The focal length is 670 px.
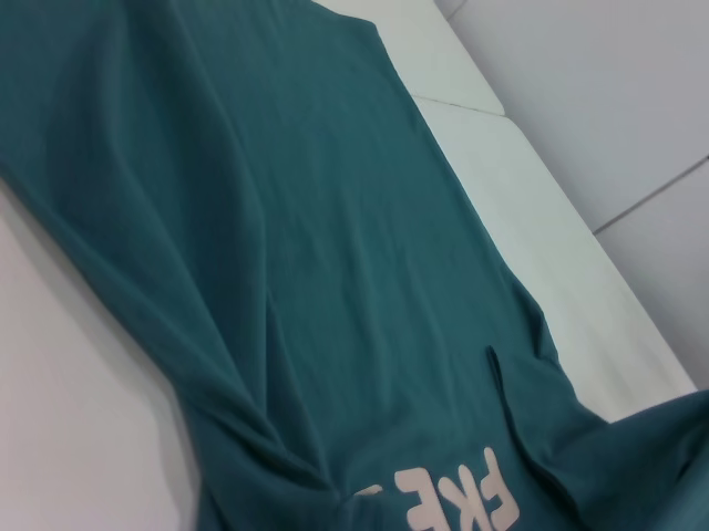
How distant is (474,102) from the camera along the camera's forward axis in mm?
865

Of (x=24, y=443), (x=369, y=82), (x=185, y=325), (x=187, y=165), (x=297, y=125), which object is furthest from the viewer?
(x=369, y=82)

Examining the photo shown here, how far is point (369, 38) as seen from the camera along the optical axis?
0.724 m

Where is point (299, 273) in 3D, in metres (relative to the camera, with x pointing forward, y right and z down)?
(0.409, -0.029, 0.002)

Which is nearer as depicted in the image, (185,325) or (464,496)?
(185,325)

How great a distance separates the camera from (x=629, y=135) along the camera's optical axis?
89.9cm

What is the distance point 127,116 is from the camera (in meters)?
0.384

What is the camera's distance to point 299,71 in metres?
0.567

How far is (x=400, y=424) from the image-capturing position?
0.395 meters

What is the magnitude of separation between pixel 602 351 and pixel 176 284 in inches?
19.75

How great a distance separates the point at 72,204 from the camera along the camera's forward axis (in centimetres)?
32.4

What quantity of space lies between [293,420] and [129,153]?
16.9cm

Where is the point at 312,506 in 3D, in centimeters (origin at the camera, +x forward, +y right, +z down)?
(31.7, -1.6, 11.1)

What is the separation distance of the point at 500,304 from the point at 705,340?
1.490 feet

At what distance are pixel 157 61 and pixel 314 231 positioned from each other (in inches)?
5.77

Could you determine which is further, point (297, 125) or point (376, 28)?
point (376, 28)

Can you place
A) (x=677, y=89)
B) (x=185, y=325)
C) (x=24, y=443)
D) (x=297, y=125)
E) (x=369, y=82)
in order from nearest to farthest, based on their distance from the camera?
(x=24, y=443) → (x=185, y=325) → (x=297, y=125) → (x=369, y=82) → (x=677, y=89)

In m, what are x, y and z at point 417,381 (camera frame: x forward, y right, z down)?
(0.434, 0.045, 0.072)

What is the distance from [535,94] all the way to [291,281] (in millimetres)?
690

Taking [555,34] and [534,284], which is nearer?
[534,284]

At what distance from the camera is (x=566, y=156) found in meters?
0.949

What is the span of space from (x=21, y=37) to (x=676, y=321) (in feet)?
2.730

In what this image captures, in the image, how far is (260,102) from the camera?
1.624ft
